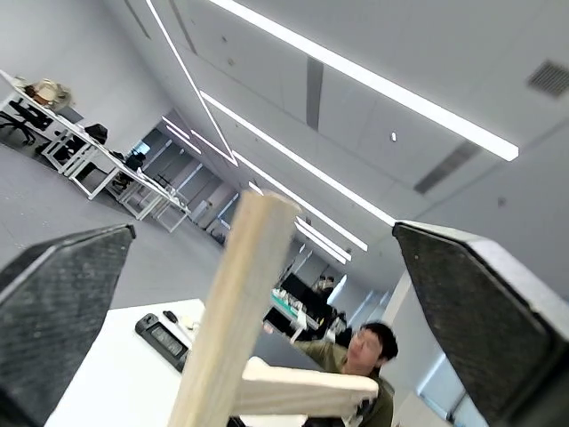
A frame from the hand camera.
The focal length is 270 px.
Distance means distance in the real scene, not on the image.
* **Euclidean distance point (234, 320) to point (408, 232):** 0.096 m.
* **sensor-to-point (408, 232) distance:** 0.089 m.
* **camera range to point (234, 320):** 0.139 m.
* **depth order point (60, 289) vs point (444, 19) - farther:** Point (444, 19).
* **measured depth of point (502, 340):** 0.060 m.
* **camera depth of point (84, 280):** 0.075 m.
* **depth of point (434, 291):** 0.079 m.
